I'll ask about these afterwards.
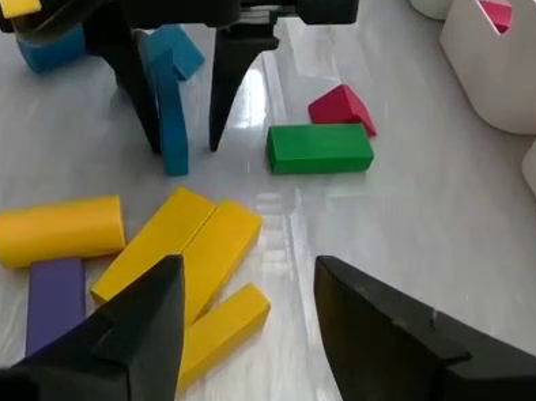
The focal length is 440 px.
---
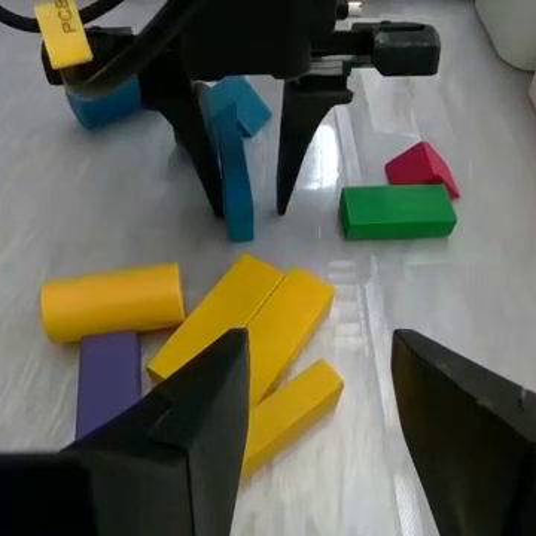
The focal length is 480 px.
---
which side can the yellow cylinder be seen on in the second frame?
Left.

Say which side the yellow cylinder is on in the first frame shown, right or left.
Left.

